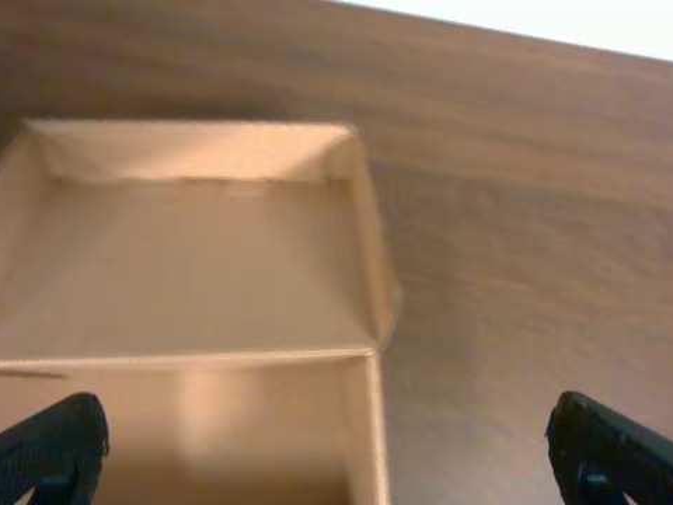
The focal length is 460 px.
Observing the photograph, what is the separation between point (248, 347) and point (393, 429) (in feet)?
0.46

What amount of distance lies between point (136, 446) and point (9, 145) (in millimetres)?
244

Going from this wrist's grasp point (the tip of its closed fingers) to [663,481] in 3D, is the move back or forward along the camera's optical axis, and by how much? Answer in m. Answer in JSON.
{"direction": "back", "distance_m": 0.031}

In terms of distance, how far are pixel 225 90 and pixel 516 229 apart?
0.26m

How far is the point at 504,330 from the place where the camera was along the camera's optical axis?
0.33 metres

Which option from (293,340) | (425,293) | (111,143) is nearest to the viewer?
(293,340)

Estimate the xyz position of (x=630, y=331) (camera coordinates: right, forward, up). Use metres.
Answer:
(0.220, 0.339, -0.059)

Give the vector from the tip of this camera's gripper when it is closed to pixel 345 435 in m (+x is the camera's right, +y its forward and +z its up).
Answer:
(0.008, 0.208, -0.088)

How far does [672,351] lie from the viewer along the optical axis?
337 mm

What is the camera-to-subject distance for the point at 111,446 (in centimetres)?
29.0

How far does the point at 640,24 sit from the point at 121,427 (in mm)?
514

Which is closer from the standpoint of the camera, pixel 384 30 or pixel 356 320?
pixel 356 320

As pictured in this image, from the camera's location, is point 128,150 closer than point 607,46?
Yes

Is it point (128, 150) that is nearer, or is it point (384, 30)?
point (128, 150)

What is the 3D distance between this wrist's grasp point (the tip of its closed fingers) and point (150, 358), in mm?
147

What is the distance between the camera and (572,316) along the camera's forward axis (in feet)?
1.11

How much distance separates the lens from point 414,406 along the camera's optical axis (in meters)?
0.31

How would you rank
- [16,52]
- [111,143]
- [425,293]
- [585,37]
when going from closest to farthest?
1. [111,143]
2. [425,293]
3. [16,52]
4. [585,37]

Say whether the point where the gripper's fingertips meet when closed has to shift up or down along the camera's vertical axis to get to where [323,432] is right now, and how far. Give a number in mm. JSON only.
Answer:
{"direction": "down", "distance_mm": 86}

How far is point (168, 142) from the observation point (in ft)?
0.94

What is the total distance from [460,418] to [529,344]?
0.245ft

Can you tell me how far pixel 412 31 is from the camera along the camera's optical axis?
39.9 cm

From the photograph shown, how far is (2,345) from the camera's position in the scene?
213 mm

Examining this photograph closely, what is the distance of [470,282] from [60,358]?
264mm

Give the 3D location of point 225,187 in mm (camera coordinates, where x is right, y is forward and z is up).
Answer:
(-78, 318, 46)

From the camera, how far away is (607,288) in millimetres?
347

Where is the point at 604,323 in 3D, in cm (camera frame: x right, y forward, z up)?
(20.1, 33.9, -5.3)
